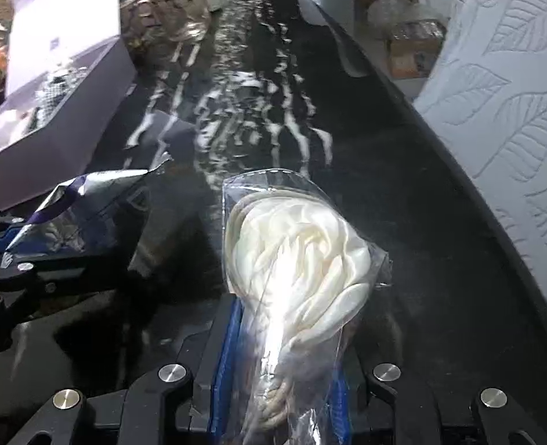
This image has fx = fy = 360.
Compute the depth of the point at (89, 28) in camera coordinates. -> 388 mm
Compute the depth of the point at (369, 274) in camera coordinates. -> 100 mm
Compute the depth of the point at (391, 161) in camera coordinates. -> 191 mm
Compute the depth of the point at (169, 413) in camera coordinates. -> 67 mm
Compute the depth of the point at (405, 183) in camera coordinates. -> 178 mm
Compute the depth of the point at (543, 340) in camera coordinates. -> 105 mm
